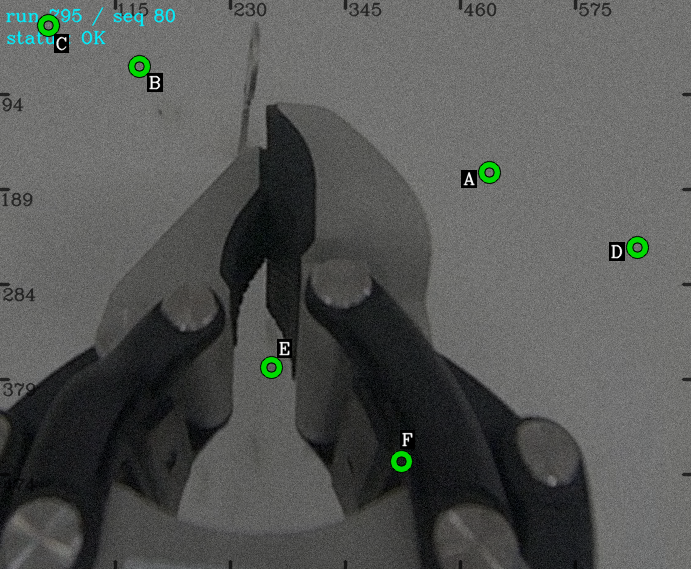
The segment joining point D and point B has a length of 14 cm.
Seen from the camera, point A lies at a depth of 16 cm.
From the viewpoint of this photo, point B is 14 cm away.
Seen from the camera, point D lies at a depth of 17 cm.
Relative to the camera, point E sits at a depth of 16 cm.
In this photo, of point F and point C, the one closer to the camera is point F.
